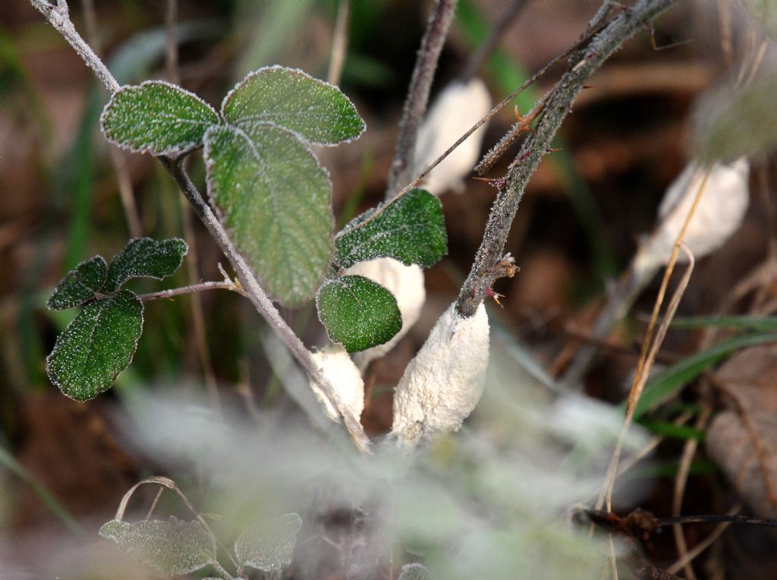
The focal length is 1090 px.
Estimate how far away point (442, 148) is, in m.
0.359
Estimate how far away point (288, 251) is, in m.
0.225
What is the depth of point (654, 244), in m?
0.392
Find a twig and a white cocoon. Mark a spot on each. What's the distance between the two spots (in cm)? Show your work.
Twig: at (500, 105), depth ≈ 26.7 cm
White cocoon: at (443, 377), depth ≈ 27.7 cm
Offset in the image plane ≈ 6.9 cm
Depth offset = 27.7 − 26.7 = 1.0 cm
Distance = √(offset in the image plane² + depth offset²) = √(6.9² + 1.0²) = 7.0 cm
